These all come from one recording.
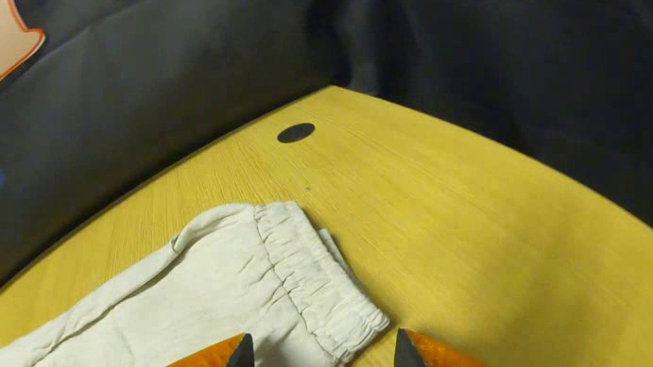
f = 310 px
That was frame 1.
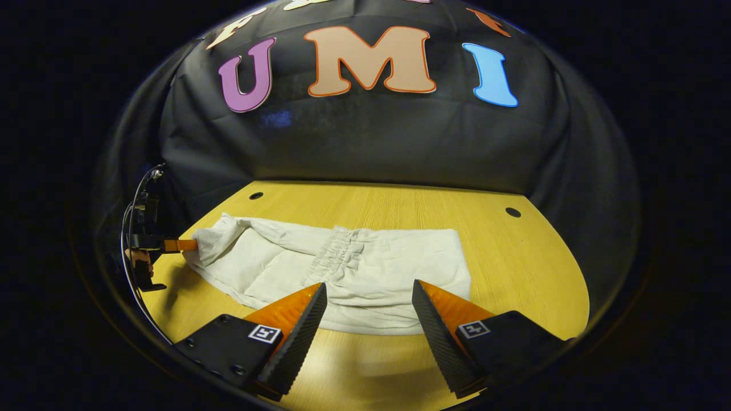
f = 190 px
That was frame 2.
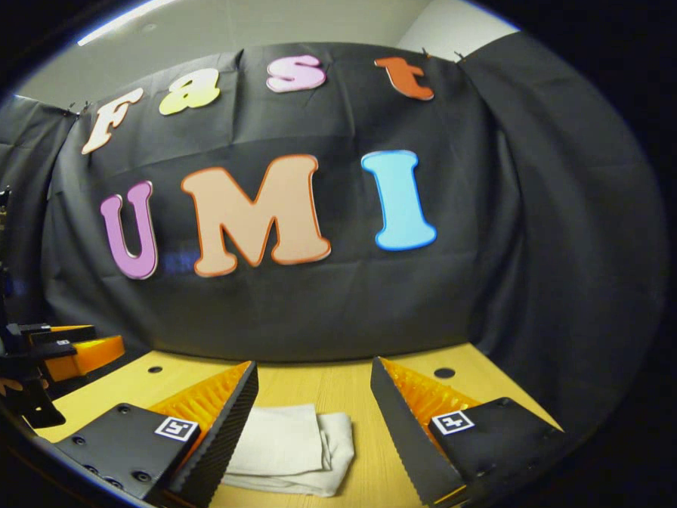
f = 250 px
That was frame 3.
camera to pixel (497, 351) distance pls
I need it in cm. I'd say 62.0 cm.
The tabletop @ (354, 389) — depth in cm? Close to 48.5 cm.
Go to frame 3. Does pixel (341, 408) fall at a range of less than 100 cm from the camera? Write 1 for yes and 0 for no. 1
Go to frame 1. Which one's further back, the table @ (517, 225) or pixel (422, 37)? pixel (422, 37)
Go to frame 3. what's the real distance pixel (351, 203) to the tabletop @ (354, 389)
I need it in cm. The distance is about 51.7 cm.
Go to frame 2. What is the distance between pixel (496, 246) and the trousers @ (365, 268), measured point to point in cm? roughly 29.5 cm
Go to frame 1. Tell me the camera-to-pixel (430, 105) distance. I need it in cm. 62.7 cm.
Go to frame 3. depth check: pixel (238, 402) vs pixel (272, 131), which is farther It would be pixel (272, 131).
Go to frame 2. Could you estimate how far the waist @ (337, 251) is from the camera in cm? The camera is 29.2 cm from the waist @ (337, 251).
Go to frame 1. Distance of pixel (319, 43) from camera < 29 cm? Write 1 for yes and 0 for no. 0
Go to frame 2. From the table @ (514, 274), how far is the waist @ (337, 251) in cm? Just about 34.9 cm.
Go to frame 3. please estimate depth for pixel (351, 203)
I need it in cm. Estimated at 60.3 cm.
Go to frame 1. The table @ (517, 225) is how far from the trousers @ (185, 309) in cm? That's roughly 26.9 cm.
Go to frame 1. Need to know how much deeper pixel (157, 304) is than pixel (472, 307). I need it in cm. Something like 5.0 cm.
